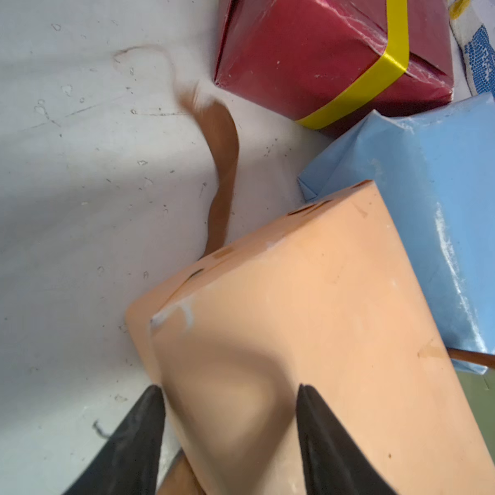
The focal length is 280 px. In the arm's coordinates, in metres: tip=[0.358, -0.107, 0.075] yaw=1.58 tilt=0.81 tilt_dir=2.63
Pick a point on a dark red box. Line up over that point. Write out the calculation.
Dark red box: at (317, 55)
Spot straight below the gripper: (235, 401)
Offset right in the image ≈ 0.045 m
Offset up in the image ≈ 0.149 m
Image right, in the arm's axes = (cos(yaw), sin(yaw)) = (cos(1.58), sin(1.58)) = (-0.009, 1.000)
Image up, in the arm's axes = (-sin(yaw), cos(yaw)) = (-1.000, -0.009)
Move = offset right · image right + offset up · image up = 0.045 · (-0.009, 1.000) + 0.149 · (-1.000, -0.009) = (-0.149, 0.044) m
Goal = tip + move = (0.358, -0.107) + (-0.149, 0.044) = (0.209, -0.063) m
Length of the move = √((-0.149)² + 0.044²) = 0.155 m
Already lined up (within 0.02 m)? 0.155 ≥ 0.02, so no
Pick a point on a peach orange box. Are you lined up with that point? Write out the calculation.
Peach orange box: at (317, 321)
Spot straight below the gripper: (235, 401)
Offset right in the image ≈ 0.028 m
Offset up in the image ≈ 0.025 m
Image right, in the arm's axes = (cos(yaw), sin(yaw)) = (cos(1.58), sin(1.58)) = (-0.009, 1.000)
Image up, in the arm's axes = (-sin(yaw), cos(yaw)) = (-1.000, -0.009)
Move = offset right · image right + offset up · image up = 0.028 · (-0.009, 1.000) + 0.025 · (-1.000, -0.009) = (-0.025, 0.028) m
Goal = tip + move = (0.358, -0.107) + (-0.025, 0.028) = (0.333, -0.079) m
Length of the move = √((-0.025)² + 0.028²) = 0.038 m
Lined up (within 0.02 m)? 0.038 ≥ 0.02, so no
